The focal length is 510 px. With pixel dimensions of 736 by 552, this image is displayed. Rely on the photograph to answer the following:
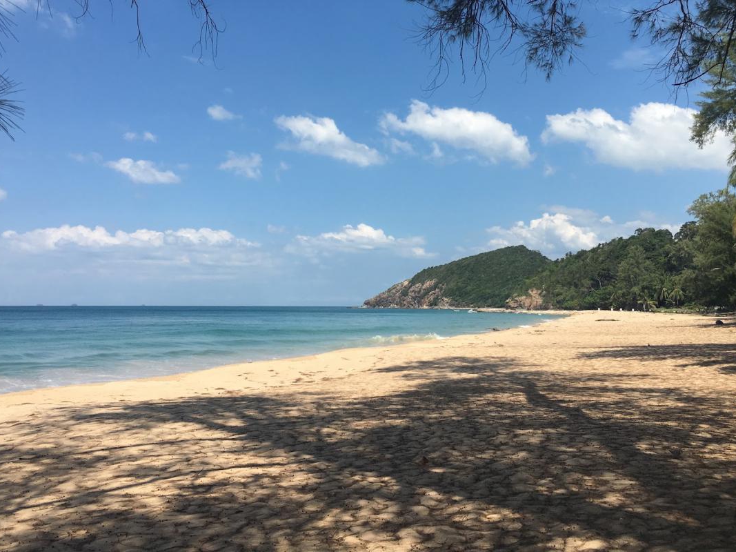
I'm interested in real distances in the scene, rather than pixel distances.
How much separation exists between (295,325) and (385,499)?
52883mm

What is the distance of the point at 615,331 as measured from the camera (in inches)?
1063

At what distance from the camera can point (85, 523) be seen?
10.8 feet

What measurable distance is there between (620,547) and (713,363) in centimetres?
1006

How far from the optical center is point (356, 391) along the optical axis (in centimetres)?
900

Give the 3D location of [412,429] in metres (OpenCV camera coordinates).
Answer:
(0.50, 1.72, 5.66)

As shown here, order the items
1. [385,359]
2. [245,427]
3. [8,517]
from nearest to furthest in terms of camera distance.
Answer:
[8,517]
[245,427]
[385,359]

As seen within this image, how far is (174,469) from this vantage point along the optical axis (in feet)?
14.5

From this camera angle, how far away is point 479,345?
2041 cm

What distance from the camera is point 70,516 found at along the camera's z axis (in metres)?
3.43

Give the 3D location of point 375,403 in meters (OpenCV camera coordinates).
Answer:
(0.12, 1.90, 7.52)

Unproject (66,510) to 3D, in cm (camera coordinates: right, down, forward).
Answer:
(-207, 161, 356)

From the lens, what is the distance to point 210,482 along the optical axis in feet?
13.3

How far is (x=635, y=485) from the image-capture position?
3524mm

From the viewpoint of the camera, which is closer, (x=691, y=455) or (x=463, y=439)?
(x=691, y=455)

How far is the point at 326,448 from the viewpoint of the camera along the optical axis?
16.4ft

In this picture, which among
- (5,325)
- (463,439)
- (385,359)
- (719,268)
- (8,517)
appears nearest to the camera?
(8,517)

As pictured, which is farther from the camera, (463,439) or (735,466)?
(463,439)

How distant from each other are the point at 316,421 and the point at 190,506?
9.26ft

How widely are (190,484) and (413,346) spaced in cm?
1817

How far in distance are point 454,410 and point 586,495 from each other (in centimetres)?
330

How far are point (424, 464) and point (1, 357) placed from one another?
23025 millimetres

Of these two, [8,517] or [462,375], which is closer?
[8,517]
